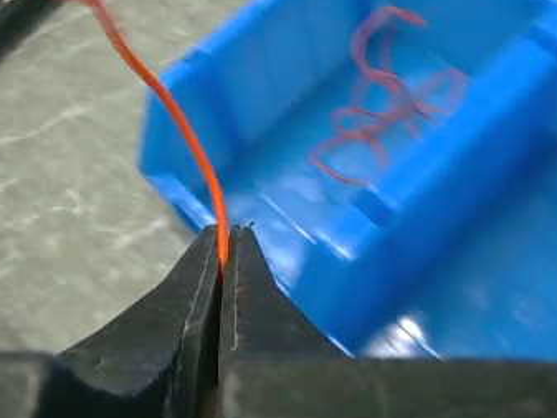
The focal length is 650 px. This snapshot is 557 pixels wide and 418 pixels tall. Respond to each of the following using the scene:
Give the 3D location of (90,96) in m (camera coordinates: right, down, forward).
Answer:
(-0.157, -0.094, 0.530)

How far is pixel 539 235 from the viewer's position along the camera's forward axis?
41.8 cm

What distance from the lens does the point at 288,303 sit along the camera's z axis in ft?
0.323

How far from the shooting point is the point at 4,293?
0.465m

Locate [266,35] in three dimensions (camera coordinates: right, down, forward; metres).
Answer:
(-0.008, -0.112, 0.412)

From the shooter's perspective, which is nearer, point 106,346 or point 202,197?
point 106,346

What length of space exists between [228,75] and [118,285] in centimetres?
16.6

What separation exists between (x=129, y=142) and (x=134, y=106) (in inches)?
1.36

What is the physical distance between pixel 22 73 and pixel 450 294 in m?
0.400

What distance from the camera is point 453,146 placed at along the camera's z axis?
332 mm

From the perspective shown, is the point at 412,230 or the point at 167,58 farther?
the point at 167,58

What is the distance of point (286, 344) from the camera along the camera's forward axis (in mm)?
83

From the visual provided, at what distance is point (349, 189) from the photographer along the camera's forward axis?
45.2 centimetres

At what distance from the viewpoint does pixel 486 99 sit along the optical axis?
0.339m

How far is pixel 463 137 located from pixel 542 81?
6.1 centimetres

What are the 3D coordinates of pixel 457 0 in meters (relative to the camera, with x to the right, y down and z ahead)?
(0.116, -0.136, 0.420)

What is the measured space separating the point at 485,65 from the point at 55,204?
1.079 ft

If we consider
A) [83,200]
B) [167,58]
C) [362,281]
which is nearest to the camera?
[362,281]

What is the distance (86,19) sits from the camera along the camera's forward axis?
57.0 centimetres

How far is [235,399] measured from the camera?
0.033m

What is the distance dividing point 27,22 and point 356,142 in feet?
1.069

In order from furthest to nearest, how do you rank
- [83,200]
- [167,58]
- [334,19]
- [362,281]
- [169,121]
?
1. [167,58]
2. [83,200]
3. [334,19]
4. [169,121]
5. [362,281]

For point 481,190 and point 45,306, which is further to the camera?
point 45,306
